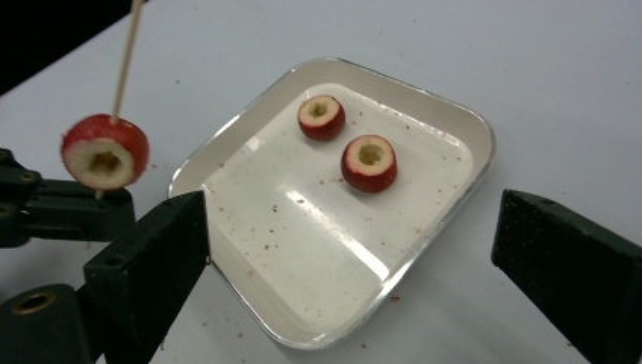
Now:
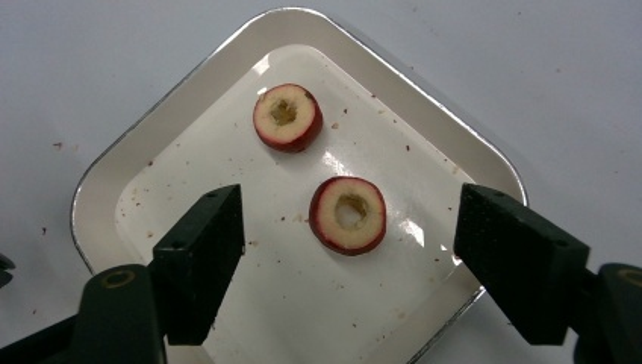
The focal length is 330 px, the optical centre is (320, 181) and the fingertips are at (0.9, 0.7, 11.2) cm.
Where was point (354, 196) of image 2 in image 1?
[371, 145]
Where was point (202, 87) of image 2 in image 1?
[260, 111]
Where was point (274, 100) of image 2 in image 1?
[311, 105]
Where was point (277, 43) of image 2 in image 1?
[311, 83]
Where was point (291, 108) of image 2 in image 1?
[323, 108]
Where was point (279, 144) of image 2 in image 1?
[316, 130]
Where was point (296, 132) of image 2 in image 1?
[327, 118]
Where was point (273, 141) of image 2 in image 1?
[312, 126]
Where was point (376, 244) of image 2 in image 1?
[391, 175]
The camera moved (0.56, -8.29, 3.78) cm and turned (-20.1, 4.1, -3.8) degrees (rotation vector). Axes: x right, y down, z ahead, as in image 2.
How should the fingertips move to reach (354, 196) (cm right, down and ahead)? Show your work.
In image 1: (371, 145)
Lens distortion: small
Corrected for the turn = (371, 145) rotated by (20.1, -4.1, 3.8) degrees = (358, 22)
Parallax in y = 22 − 196 = -174 px
Pixels from centre = 22 − 181 = -159 px
Depth = (focal length × move down − pixels from centre × move ahead) / parallax = (330 × (-8.29) − (-159) × 3.78) / (-174) = (-2735.7 − (-601.02)) / (-174) = -2134.68 / (-174) = 12.3 cm
Right of the camera = (x − centre x) × depth / focal length = (354 − 320) × 12.3 / 330 = 1.3 cm
Down from the camera = (y − centre y) × depth / focal length = (196 − 181) × 12.3 / 330 = 0.6 cm
From the fingertips = (right, down, depth) − fingertips = (1.3, 0.6, 12.3) − (0.9, 0.7, 11.2) = (0.4, -0.1, 1.1) cm
Between the fingers? maybe
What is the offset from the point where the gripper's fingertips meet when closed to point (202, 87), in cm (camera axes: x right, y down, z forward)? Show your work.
In image 1: (260, 111)
Lens distortion: small
Corrected for the turn = (260, 111) rotated by (20.1, -4.1, 3.8) degrees = (233, -34)
Parallax in y = -34 − 87 = -121 px
Pixels from centre = -34 − 181 = -215 px
Depth = (focal length × move down − pixels from centre × move ahead) / parallax = (330 × (-8.29) − (-215) × 3.78) / (-121) = (-2735.7 − (-812.7)) / (-121) = -1923 / (-121) = 15.9 cm
Right of the camera = (x − centre x) × depth / focal length = (202 − 320) × 15.9 / 330 = -5.7 cm
Down from the camera = (y − centre y) × depth / focal length = (87 − 181) × 15.9 / 330 = -4.5 cm
From the fingertips = (right, down, depth) − fingertips = (-5.7, -4.5, 15.9) − (0.9, 0.7, 11.2) = (-6.6, -5.2, 4.7) cm
Between the fingers? no
